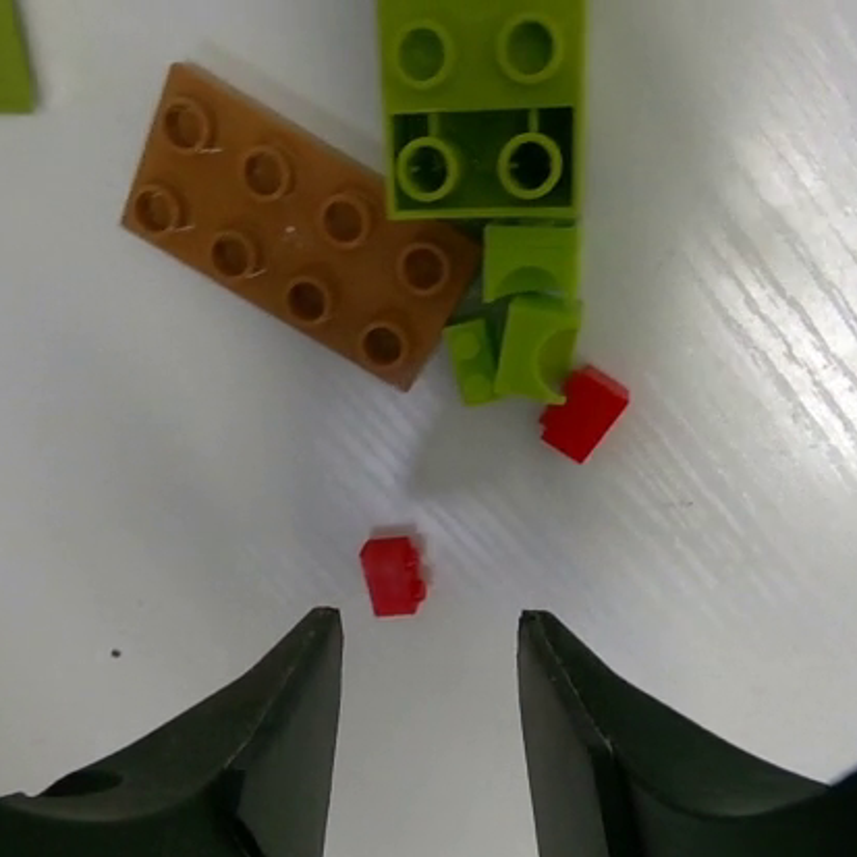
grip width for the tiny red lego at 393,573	1.2 cm.
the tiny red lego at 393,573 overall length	1.7 cm.
